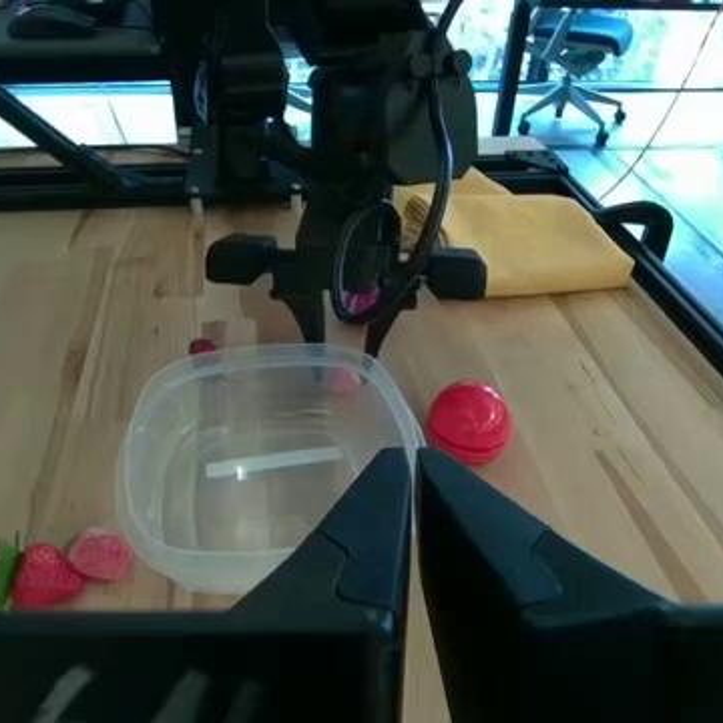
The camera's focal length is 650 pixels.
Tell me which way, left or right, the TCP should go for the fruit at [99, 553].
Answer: left
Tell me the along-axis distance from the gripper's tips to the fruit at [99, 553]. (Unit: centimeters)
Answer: 20.1
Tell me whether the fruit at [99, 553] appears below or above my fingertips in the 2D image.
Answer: below
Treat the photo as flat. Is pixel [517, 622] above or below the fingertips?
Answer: below
